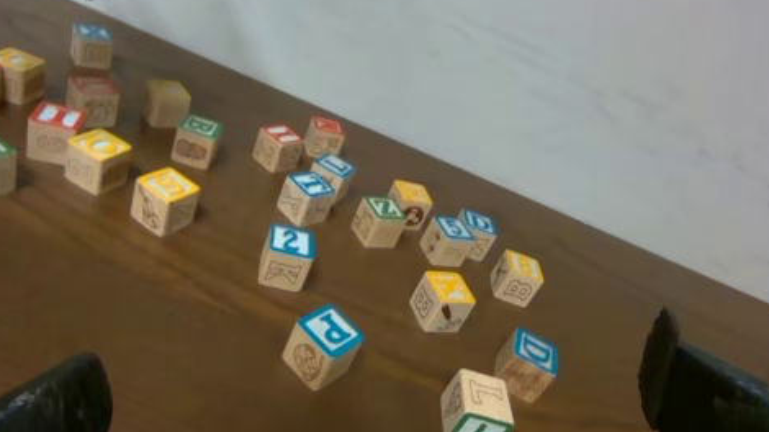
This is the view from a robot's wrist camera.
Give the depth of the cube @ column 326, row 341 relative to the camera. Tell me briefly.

Maybe 289mm.

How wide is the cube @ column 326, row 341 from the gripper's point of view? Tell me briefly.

Just about 41mm.

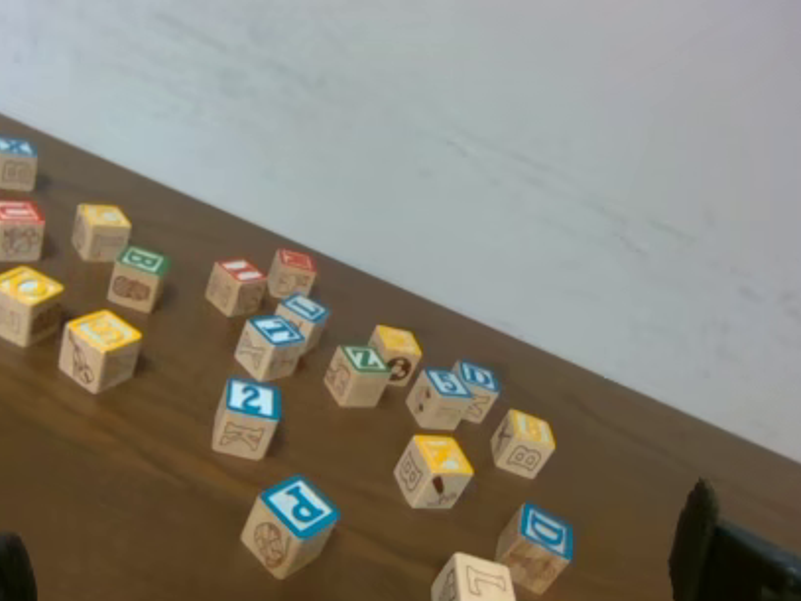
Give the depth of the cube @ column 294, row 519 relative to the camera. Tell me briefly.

Maybe 289mm.

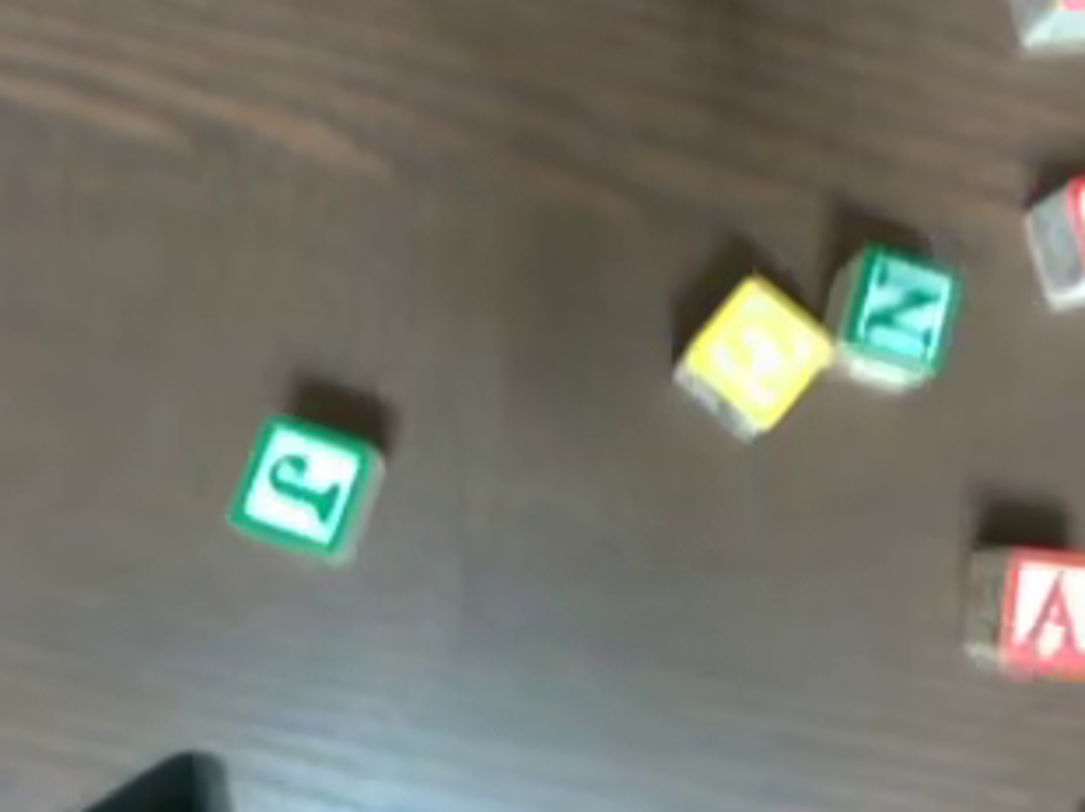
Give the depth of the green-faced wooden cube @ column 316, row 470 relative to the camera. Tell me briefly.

Maybe 293mm.

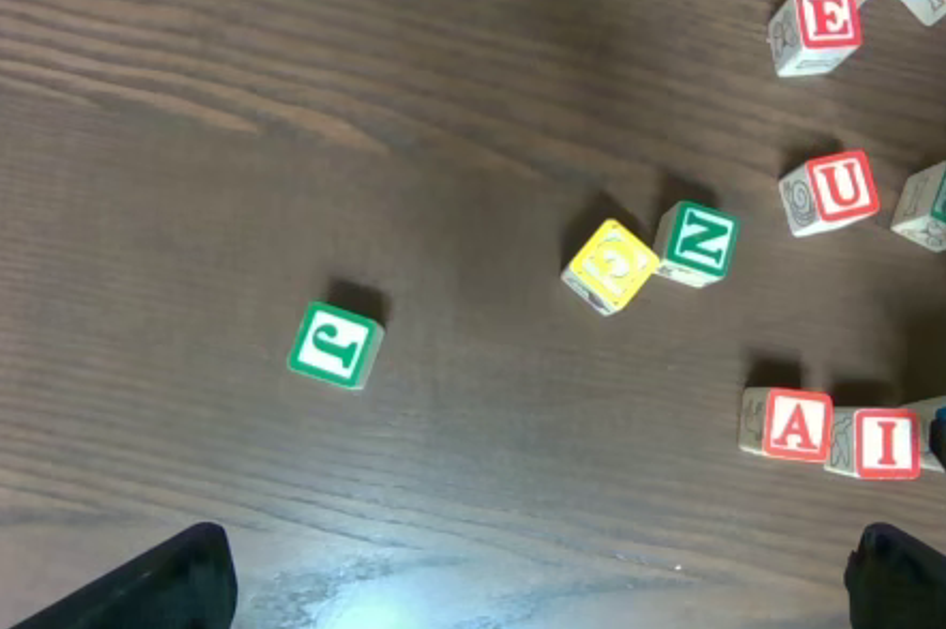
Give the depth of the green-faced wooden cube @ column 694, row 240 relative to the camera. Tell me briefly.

Maybe 310mm.

